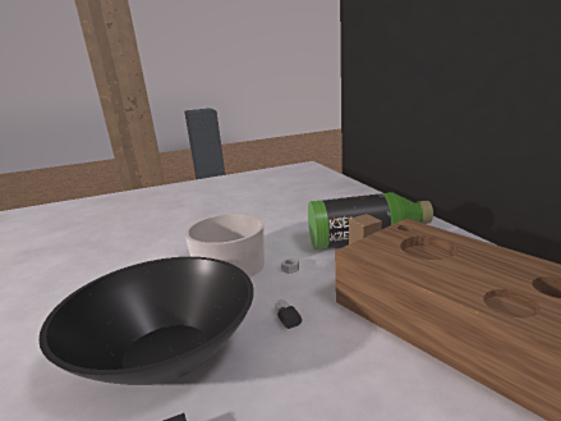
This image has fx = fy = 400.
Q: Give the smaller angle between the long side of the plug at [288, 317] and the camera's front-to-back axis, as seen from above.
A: around 20 degrees
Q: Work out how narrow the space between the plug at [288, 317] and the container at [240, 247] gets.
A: around 0.073 m
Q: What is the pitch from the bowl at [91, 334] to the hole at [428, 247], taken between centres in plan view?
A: around 0.245 m
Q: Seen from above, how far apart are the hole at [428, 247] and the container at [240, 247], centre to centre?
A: around 0.225 m
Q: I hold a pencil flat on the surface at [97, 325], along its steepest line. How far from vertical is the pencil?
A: around 42 degrees
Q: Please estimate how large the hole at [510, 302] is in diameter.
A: around 0.036 m
